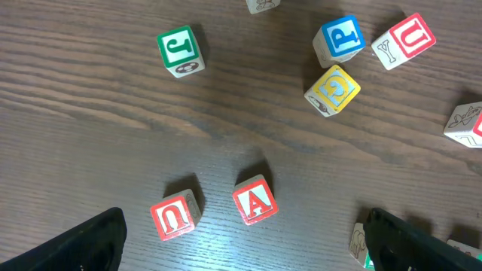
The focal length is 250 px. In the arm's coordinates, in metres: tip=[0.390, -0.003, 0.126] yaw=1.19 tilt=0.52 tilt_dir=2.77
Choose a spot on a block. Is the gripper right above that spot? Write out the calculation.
Block: at (253, 201)
Where the gripper would land: (241, 184)
Gap right in the picture ≈ 0.009 m
Gap up in the picture ≈ -0.012 m
Picture right, in the arm's axes = (cos(yaw), sin(yaw)) = (cos(1.19), sin(1.19)) = (0.372, 0.928)
Picture up, in the arm's axes = (-sin(yaw), cos(yaw)) = (-0.928, 0.372)
Move = gap right × picture right + gap up × picture up = 0.009 × (0.372, 0.928) + (-0.012) × (-0.928, 0.372) = (0.014, 0.004) m
Target = tip + move = (0.390, -0.003) + (0.014, 0.004) = (0.404, 0.001) m
Length of the move = √(0.014² + 0.004²) = 0.015 m
Lined up (within 0.02 m)? 0.015 < 0.02, so yes
